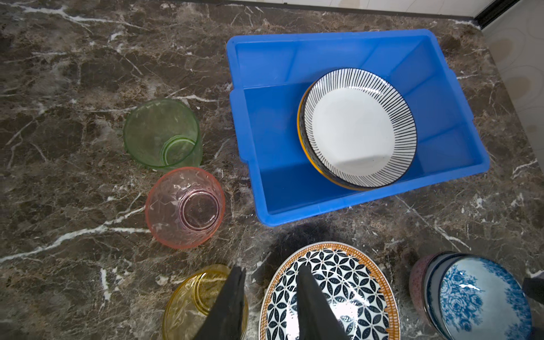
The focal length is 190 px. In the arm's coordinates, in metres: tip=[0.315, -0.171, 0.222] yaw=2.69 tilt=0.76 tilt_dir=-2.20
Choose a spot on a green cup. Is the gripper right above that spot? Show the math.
Green cup: pixel (174, 142)
Going straight down, the gripper lands at: (245, 245)
Gap right in the image ≈ -0.120 m
Gap up in the image ≈ 0.151 m
Image right, in the arm's axes = (cos(yaw), sin(yaw)) = (cos(2.69), sin(2.69)) = (-0.900, 0.436)
Image up, in the arm's axes = (-sin(yaw), cos(yaw)) = (-0.436, -0.900)
Move = gap right · image right + gap up · image up = -0.120 · (-0.900, 0.436) + 0.151 · (-0.436, -0.900) = (0.042, -0.188) m
New position = tip + move = (0.315, -0.171) + (0.042, -0.188) = (0.357, -0.359) m
Length of the move = √(0.042² + (-0.188)²) = 0.193 m
Lined up (within 0.02 m)? 0.193 ≥ 0.02, so no
